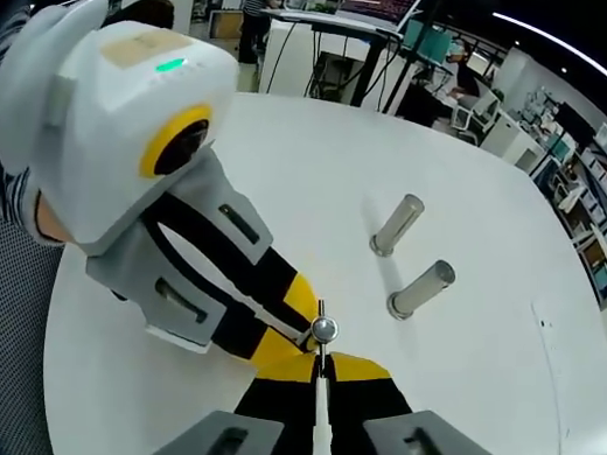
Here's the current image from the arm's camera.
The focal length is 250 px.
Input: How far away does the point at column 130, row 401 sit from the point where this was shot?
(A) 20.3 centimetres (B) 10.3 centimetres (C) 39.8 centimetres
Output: (B)
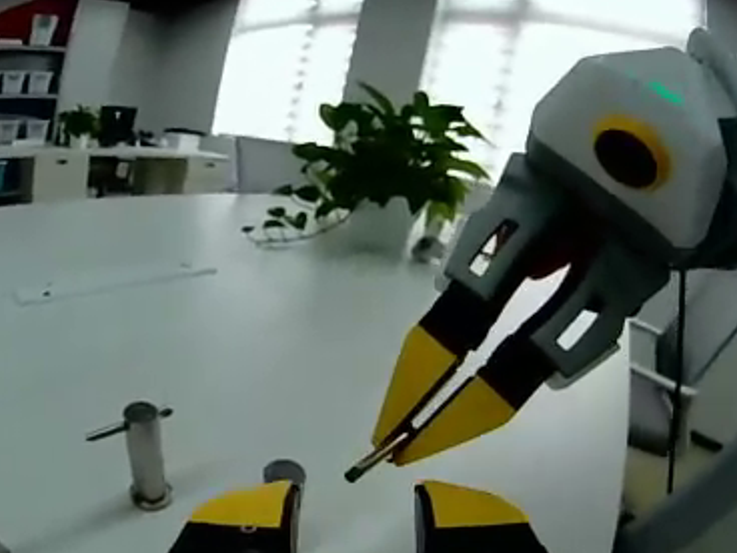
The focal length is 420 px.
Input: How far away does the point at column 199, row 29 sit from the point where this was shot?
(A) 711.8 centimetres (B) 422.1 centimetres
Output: (B)
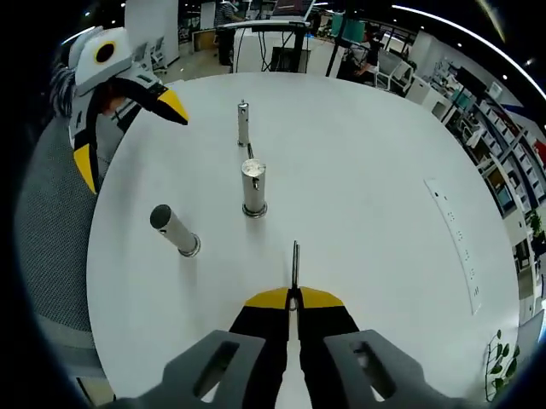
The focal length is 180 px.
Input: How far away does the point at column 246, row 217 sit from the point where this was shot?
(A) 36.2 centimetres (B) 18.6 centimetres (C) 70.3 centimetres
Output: (B)
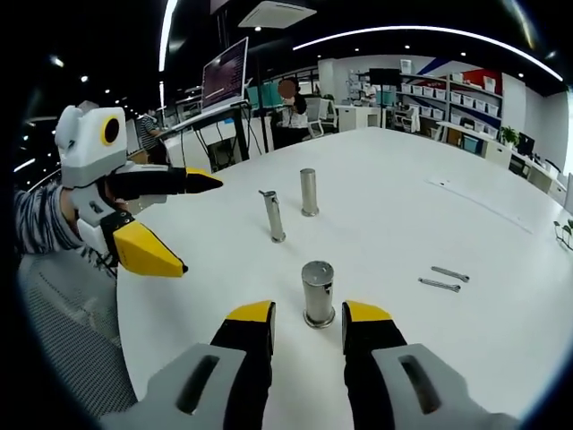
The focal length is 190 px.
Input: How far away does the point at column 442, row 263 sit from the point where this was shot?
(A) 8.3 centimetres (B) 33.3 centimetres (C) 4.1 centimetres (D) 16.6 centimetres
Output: (D)
